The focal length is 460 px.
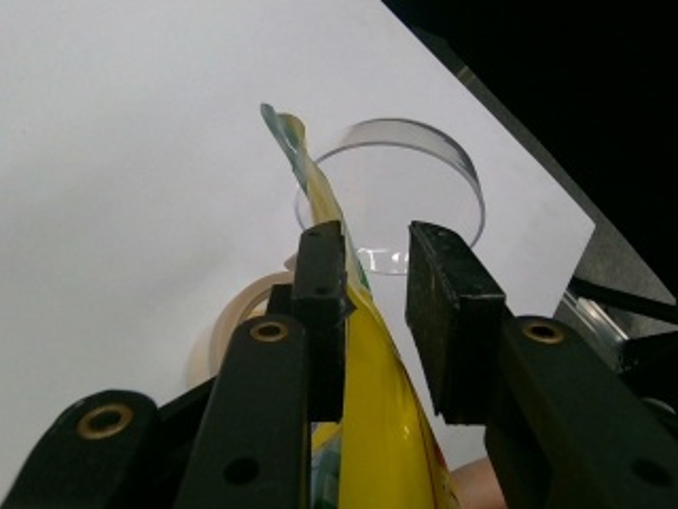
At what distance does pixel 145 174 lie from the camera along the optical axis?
0.304 m

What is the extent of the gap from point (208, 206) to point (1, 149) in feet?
0.413

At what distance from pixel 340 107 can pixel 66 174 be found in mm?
218

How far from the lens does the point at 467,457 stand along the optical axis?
0.340 metres

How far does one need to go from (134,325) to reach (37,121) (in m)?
0.145

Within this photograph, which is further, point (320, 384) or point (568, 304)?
point (568, 304)

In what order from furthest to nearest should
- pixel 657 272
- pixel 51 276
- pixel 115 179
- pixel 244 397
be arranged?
pixel 657 272 → pixel 115 179 → pixel 51 276 → pixel 244 397

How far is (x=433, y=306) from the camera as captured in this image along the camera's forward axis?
90 millimetres

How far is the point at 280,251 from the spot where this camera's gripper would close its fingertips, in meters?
0.223

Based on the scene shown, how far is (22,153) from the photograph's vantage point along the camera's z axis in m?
0.276

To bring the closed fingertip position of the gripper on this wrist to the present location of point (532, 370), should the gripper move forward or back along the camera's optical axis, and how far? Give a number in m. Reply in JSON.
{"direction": "back", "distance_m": 0.046}

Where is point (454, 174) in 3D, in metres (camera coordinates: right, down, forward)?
(0.044, -0.030, 0.174)

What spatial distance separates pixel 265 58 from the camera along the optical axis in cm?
37.8

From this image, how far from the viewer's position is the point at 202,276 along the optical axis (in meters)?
0.299

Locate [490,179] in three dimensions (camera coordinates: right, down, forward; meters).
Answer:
(0.145, -0.072, 0.444)

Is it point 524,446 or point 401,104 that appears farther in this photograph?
point 401,104

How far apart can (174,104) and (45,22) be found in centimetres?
9.9

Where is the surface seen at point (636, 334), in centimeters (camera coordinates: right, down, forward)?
(90.8, 24.3, 141.0)

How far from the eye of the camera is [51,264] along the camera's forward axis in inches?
10.38

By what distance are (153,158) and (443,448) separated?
0.290m

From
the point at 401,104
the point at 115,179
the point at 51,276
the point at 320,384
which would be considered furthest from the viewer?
the point at 401,104

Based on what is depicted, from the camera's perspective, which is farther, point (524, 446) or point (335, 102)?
point (335, 102)

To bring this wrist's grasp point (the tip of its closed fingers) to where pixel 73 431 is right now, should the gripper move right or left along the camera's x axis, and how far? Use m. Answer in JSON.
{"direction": "left", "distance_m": 0.041}

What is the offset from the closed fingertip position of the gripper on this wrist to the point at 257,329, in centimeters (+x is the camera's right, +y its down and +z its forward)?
(-2.1, 1.0, -3.6)

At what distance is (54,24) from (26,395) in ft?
0.807

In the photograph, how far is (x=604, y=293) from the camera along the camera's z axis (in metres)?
1.331

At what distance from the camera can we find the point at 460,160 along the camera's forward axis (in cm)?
17.2
